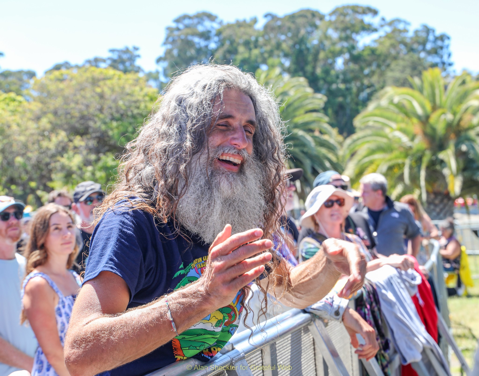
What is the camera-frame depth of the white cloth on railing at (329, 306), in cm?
220.5
